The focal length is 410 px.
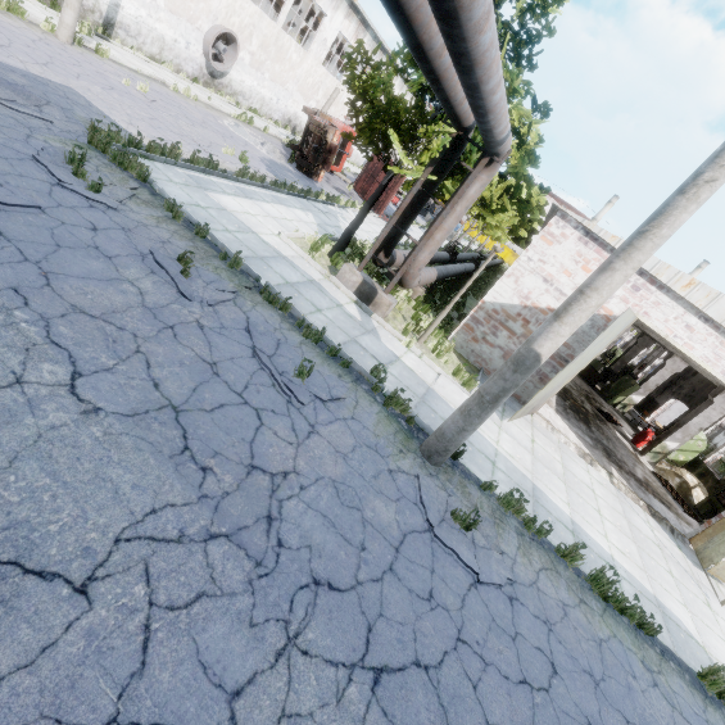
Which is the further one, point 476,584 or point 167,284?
point 167,284

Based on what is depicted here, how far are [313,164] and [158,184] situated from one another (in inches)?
540

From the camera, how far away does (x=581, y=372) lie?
968 inches

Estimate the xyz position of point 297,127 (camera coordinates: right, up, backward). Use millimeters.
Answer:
(-5538, 19785, -33718)

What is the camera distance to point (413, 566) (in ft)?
16.9

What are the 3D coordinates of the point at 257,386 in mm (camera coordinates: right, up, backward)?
(-1528, -343, -5923)

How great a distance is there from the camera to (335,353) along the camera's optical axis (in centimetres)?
798

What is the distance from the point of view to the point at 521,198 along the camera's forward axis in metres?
22.6

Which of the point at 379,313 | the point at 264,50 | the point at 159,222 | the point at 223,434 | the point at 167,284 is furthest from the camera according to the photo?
the point at 264,50

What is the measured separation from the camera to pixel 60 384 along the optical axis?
409 centimetres

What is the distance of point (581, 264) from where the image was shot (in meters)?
11.6

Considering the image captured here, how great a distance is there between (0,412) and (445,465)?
614 centimetres

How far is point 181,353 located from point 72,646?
135 inches

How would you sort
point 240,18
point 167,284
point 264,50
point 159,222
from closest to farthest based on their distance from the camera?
point 167,284 → point 159,222 → point 240,18 → point 264,50

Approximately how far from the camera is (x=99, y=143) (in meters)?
8.69

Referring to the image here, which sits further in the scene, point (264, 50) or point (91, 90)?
point (264, 50)

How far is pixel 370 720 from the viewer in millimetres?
3539

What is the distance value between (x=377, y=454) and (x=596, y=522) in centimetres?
628

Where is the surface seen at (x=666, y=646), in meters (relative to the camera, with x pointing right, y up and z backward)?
(5.19, -4.83, -7.30)

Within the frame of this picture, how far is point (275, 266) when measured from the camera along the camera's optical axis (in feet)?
31.9

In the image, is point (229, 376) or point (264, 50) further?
point (264, 50)

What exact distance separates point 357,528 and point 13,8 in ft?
62.1

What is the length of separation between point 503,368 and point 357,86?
9.23 meters
